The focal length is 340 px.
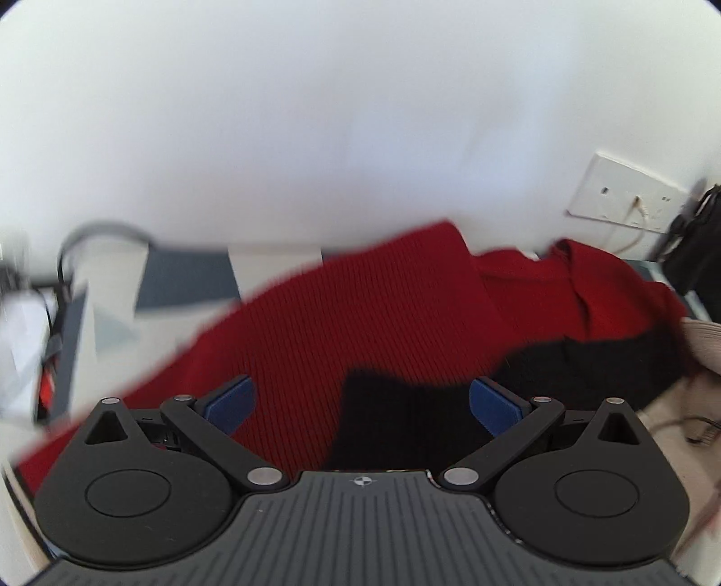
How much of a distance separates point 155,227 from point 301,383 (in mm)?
211

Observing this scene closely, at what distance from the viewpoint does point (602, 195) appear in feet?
1.098

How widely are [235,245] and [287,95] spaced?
0.513 feet

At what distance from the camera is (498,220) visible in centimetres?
35.0

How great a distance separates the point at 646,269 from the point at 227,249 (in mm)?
622

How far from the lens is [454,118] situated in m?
0.253

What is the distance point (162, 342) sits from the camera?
0.244 m

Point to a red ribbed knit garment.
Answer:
(361, 316)

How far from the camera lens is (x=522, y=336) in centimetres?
28.6

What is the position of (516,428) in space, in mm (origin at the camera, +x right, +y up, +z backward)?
(41, -33, -78)

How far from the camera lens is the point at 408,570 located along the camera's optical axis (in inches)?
1.51

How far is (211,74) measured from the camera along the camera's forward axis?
19.0 centimetres

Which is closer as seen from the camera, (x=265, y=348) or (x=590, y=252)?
(x=265, y=348)

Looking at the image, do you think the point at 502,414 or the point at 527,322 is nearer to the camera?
the point at 502,414

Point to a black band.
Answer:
(586,365)

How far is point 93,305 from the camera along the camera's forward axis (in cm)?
24.4

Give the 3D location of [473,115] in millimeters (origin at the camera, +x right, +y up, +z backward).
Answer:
(98, 164, -251)

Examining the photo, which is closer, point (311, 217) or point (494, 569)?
point (494, 569)

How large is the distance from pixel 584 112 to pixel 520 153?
0.305 feet
